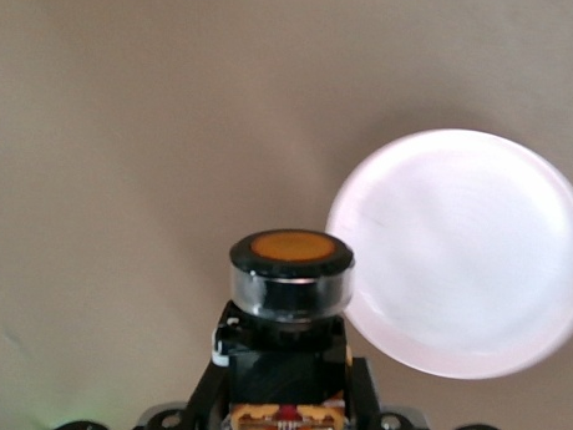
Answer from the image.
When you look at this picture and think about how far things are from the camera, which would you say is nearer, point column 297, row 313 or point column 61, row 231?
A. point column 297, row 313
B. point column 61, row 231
A
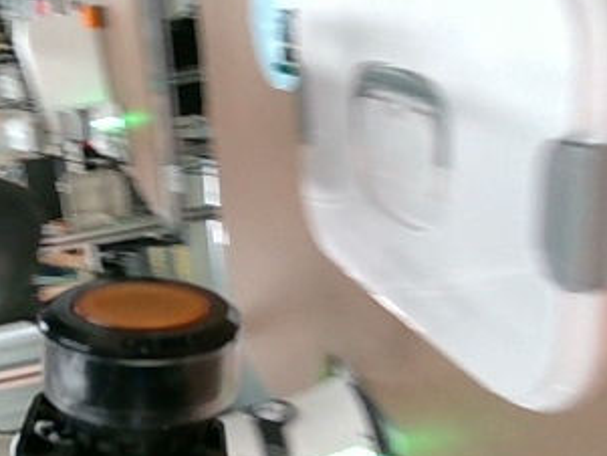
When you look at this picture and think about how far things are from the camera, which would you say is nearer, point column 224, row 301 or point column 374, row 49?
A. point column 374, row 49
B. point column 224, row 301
B
